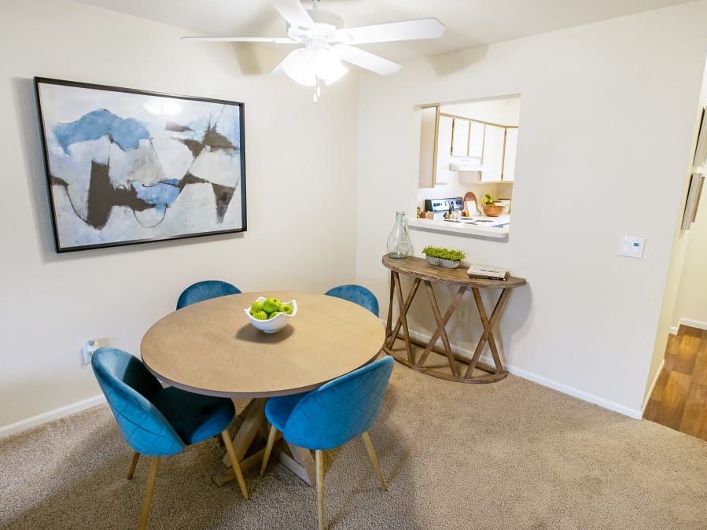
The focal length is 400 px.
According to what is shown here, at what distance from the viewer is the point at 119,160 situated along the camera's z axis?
2287 mm

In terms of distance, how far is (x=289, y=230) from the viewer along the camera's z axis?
130 inches

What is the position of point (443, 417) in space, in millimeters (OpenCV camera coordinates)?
(544, 916, 2438)

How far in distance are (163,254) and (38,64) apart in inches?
45.8

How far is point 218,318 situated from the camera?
2060mm

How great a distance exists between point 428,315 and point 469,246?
73cm

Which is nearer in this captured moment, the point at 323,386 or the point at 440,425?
the point at 323,386

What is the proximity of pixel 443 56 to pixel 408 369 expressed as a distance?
2.32 meters

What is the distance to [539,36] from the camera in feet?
8.14

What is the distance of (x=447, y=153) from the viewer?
13.8 feet

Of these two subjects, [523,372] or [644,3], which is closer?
[644,3]

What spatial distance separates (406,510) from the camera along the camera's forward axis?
5.79ft

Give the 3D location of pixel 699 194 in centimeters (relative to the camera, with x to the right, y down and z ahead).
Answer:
(221, -45, 261)

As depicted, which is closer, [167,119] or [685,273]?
[167,119]

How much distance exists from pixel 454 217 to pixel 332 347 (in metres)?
2.93

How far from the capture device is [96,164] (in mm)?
2210

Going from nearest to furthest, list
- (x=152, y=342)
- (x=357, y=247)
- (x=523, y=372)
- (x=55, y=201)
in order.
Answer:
(x=152, y=342) < (x=55, y=201) < (x=523, y=372) < (x=357, y=247)

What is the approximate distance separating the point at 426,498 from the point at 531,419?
0.96m

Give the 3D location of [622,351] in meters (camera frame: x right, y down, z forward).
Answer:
(1.63, 0.52, 2.46)

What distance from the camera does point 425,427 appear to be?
2.34 metres

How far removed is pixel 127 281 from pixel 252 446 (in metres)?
1.26

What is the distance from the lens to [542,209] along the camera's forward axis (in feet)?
8.69

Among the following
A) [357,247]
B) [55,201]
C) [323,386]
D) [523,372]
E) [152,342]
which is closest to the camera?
[323,386]
